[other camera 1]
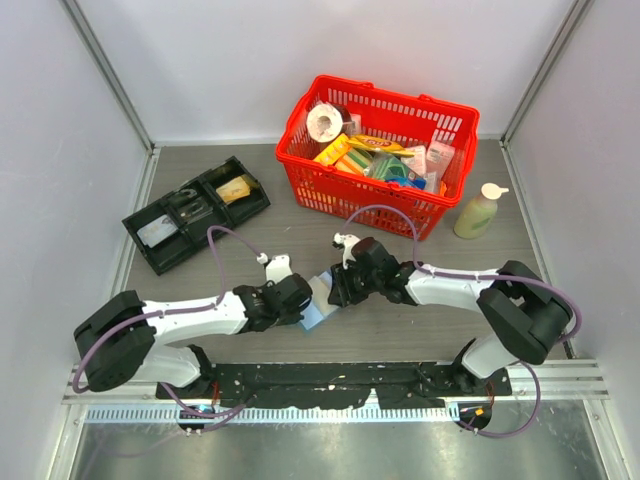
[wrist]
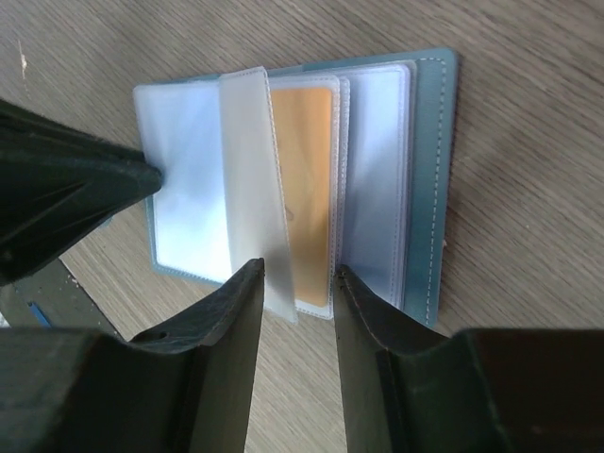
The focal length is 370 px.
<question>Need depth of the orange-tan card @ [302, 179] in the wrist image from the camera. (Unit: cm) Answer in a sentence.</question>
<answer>Seen from the camera, the orange-tan card @ [302, 179] in the wrist image lies at a depth of 14.8 centimeters.</answer>
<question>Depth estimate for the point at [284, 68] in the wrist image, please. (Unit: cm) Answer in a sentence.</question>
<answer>The camera is separated from the point at [284, 68] in the wrist image by 15.6 centimeters.</answer>
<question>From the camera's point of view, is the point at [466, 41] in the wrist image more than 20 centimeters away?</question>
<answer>no</answer>
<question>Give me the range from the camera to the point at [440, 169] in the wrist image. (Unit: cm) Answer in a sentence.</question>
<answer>Looking through the camera, the point at [440, 169] in the wrist image is about 13.2 centimeters away.</answer>
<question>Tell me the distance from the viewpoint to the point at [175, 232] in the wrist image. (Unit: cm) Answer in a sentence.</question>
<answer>The distance between the camera and the point at [175, 232] in the wrist image comes out to 19.9 centimeters.</answer>
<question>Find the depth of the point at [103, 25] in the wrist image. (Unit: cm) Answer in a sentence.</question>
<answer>The point at [103, 25] in the wrist image has a depth from the camera of 19.9 centimeters.</answer>
